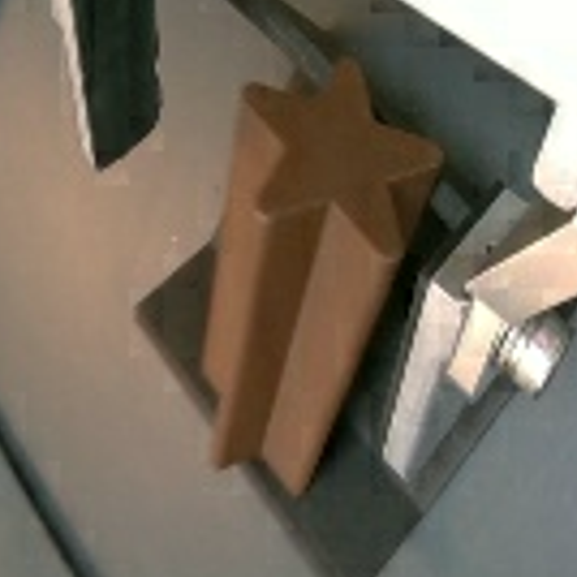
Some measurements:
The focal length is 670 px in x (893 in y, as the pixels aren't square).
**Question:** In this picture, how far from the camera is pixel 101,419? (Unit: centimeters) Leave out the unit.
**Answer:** 32.4

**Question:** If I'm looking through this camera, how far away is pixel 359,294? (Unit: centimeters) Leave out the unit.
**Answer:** 17.1

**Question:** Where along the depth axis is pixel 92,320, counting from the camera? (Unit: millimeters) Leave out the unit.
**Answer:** 324

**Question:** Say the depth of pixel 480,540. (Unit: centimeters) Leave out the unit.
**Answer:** 24.5

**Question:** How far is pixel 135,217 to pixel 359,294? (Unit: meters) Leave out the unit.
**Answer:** 0.167

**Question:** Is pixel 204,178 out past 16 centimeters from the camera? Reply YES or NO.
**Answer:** YES

